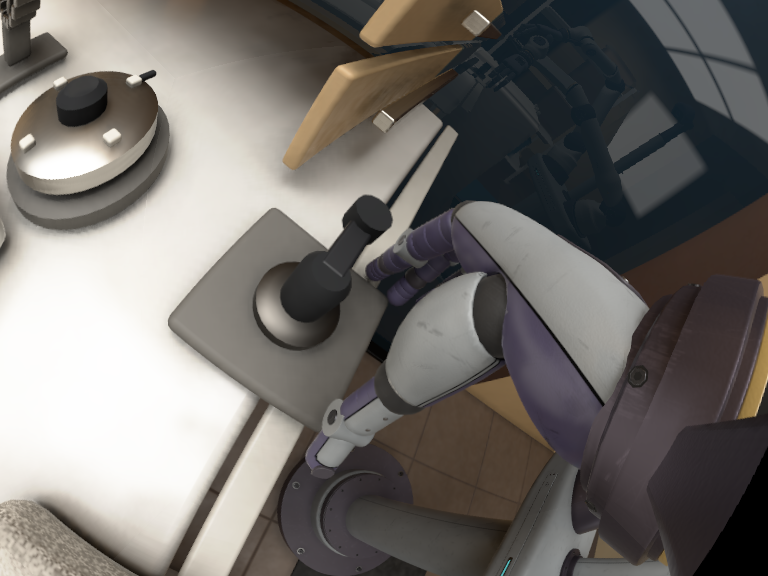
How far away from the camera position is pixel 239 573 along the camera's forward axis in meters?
0.61

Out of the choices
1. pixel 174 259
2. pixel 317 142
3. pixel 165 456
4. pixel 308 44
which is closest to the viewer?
pixel 165 456

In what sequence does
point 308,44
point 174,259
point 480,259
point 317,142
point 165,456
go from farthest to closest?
point 308,44 > point 317,142 > point 174,259 > point 165,456 > point 480,259

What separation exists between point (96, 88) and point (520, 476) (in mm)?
2115

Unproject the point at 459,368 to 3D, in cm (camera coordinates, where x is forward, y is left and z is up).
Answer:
(8.5, -2.2, -2.3)

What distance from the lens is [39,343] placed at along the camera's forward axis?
8.9cm

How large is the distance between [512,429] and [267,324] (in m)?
1.86

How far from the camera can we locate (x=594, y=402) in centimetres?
4.6

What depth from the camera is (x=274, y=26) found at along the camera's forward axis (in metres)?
0.32

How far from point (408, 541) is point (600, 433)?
77.2cm

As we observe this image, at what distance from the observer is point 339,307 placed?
0.610ft

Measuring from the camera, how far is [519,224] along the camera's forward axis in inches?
3.56

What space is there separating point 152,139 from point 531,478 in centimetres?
219.3

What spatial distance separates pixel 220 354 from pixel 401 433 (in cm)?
120.3

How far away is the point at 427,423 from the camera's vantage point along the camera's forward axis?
1.28 meters

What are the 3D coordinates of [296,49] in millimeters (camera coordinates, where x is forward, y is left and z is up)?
(323, 119, 325)

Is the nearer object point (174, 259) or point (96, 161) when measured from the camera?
point (96, 161)

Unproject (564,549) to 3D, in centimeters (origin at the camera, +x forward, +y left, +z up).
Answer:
(34.4, -32.2, -46.6)

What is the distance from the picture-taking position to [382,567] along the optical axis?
2.830ft

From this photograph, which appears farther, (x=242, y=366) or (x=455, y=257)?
(x=455, y=257)

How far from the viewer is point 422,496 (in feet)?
3.65

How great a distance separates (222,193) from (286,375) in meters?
0.14

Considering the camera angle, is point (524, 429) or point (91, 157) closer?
point (91, 157)
